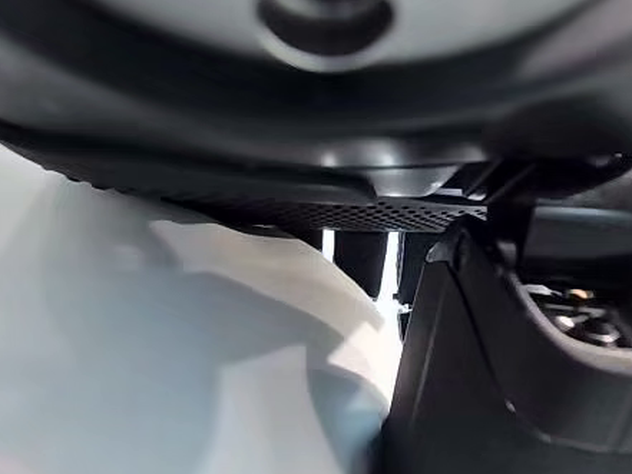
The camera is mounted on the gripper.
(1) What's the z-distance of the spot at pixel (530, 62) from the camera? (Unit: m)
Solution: about 0.045 m
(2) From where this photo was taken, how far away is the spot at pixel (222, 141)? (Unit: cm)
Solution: about 5.8 cm
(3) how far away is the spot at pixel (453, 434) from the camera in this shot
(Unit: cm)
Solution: about 5.1 cm
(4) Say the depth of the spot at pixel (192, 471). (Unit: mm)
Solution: about 63 mm
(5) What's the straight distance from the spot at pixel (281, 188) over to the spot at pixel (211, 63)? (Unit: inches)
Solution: about 0.8 in
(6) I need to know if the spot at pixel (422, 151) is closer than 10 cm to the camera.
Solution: yep
